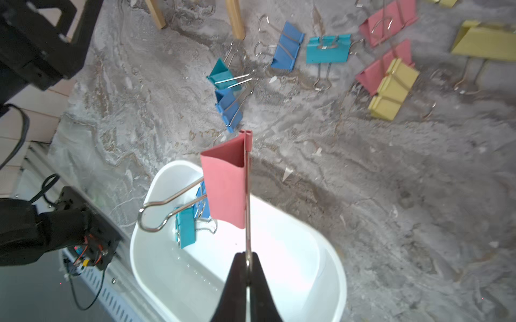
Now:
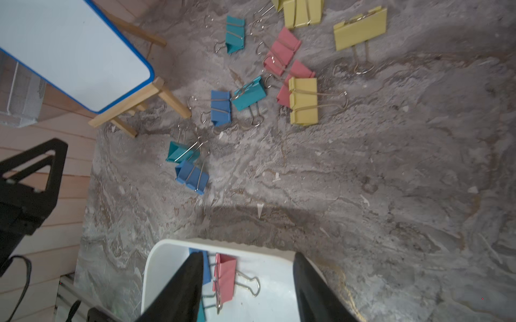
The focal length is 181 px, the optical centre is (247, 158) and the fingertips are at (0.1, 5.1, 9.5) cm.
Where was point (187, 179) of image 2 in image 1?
[226, 110]
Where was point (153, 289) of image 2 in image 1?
[154, 199]
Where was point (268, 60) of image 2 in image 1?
[373, 21]
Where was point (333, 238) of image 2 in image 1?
[349, 228]
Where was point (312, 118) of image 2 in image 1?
[390, 113]
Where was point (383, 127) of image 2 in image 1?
[450, 157]
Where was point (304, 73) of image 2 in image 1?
[405, 60]
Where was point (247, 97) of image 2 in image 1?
[326, 53]
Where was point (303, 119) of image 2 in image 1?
[382, 110]
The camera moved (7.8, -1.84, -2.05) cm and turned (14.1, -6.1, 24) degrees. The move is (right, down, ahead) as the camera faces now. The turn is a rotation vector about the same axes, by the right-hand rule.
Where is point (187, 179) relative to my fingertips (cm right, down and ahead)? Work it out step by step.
In image 1: (226, 110)
Lens distortion: small
Without the rotation = (226, 110) rotated by (-14.1, 6.1, -24) degrees = (237, 163)
Parallax in x = 237 - 187 = 50 px
Pixels from centre = 237 - 247 = -10 px
Depth = (focal length * move right - pixels from centre * move ahead) / parallax = (181 * 7.8 - (-10) * (-2.05)) / 50 = (1411.8 - 20.5) / 50 = 1391.3 / 50 = 27.8 cm
Right of the camera ≈ -9.2 cm
Down from the camera ≈ 2.9 cm
From the fingertips = (right, down, depth) - fingertips = (-9.2, 2.9, 27.8) - (0.1, 5.1, 9.5) = (-9.3, -2.2, 18.3) cm
Between the fingers? no
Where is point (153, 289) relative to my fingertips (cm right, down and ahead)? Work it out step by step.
In image 1: (154, 199)
Lens distortion: small
Without the rotation = (154, 199) rotated by (-14.1, 6.1, -24) degrees = (203, 280)
Parallax in x = 203 - 153 = 50 px
Pixels from centre = 203 - 247 = -44 px
Depth = (focal length * move right - pixels from centre * move ahead) / parallax = (181 * 7.8 - (-44) * (-2.05)) / 50 = (1411.8 - 90.2) / 50 = 1321.6 / 50 = 26.4 cm
Right of the camera ≈ -13.7 cm
Down from the camera ≈ 17.9 cm
From the fingertips = (right, down, depth) - fingertips = (-13.7, 17.9, 26.4) - (0.1, 5.1, 9.5) = (-13.8, 12.8, 16.9) cm
Between the fingers? no
